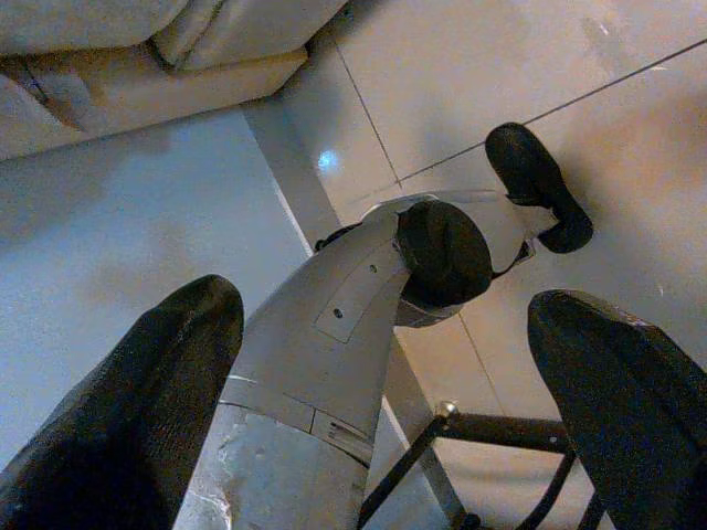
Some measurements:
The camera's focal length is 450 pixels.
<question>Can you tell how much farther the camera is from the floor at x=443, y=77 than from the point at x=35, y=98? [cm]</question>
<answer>Approximately 14.8 cm.</answer>
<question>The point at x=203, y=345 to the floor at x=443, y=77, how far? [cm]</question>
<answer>Approximately 62.7 cm.</answer>
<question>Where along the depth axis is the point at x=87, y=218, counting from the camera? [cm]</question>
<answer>Approximately 62.9 cm.</answer>
